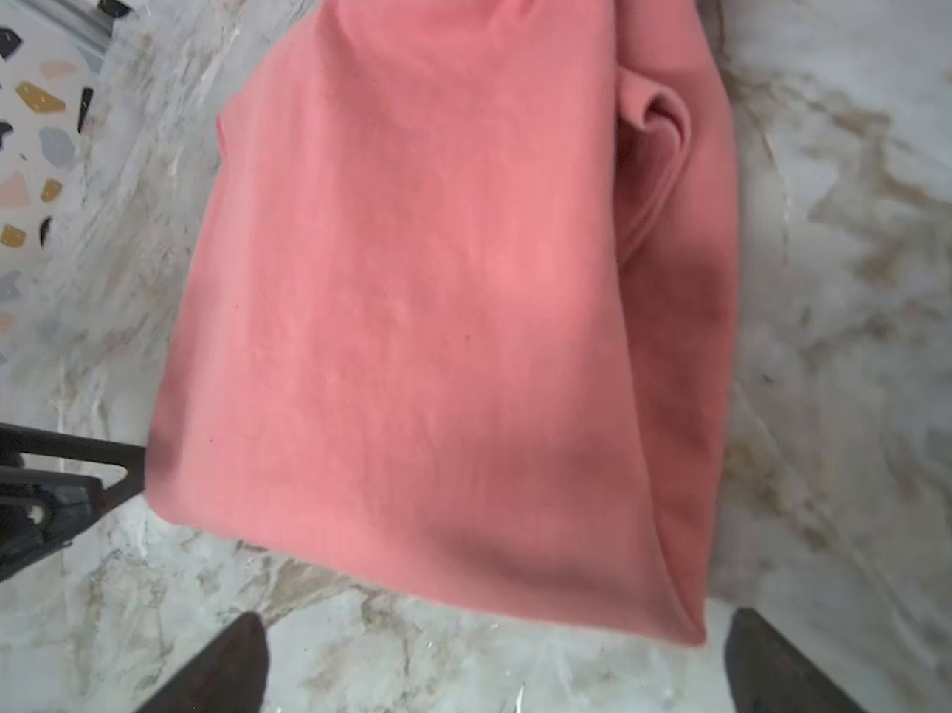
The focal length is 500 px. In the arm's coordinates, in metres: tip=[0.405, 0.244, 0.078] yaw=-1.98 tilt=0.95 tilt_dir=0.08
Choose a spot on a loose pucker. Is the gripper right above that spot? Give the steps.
Loose pucker: pixel (657, 123)
Going straight down, the gripper lands at: (548, 620)
Error right in the picture ≈ 0.038 m
Error up in the picture ≈ 0.110 m
Picture right, in the arm's axes = (cos(yaw), sin(yaw)) = (cos(-1.98), sin(-1.98)) = (-0.398, -0.917)
Picture up, in the arm's axes = (-sin(yaw), cos(yaw)) = (0.917, -0.398)
Move = error right · picture right + error up · picture up = 0.038 · (-0.398, -0.917) + 0.110 · (0.917, -0.398) = (0.086, -0.079) m
Target = tip + move = (0.405, 0.244) + (0.086, -0.079) = (0.491, 0.165) m
Length of the move = √(0.086² + (-0.079)²) = 0.117 m
Lined up (within 0.02 m)? 0.117 ≥ 0.02, so no
